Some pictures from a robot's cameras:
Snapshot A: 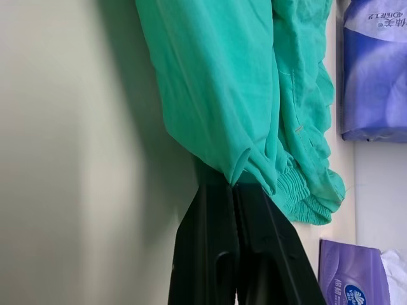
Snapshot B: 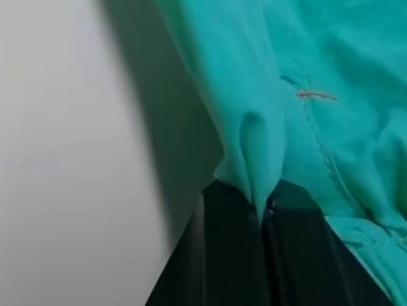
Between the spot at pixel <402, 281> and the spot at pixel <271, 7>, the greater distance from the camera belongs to the spot at pixel <271, 7>.
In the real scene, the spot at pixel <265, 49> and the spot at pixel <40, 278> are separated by 0.06 metres, point to point.
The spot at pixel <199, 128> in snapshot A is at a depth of 0.08 metres.
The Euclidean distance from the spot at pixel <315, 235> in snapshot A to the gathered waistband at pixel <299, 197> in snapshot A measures 0.15 metres.
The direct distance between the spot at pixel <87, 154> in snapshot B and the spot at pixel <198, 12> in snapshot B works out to 0.04 metres.
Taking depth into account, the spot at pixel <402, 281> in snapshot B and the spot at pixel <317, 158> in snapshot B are 0.03 metres apart.
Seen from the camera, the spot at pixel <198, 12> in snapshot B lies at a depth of 0.10 metres.
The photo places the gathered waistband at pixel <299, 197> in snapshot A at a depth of 0.19 metres.
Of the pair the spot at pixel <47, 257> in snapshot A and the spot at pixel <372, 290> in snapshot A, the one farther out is the spot at pixel <372, 290> in snapshot A.
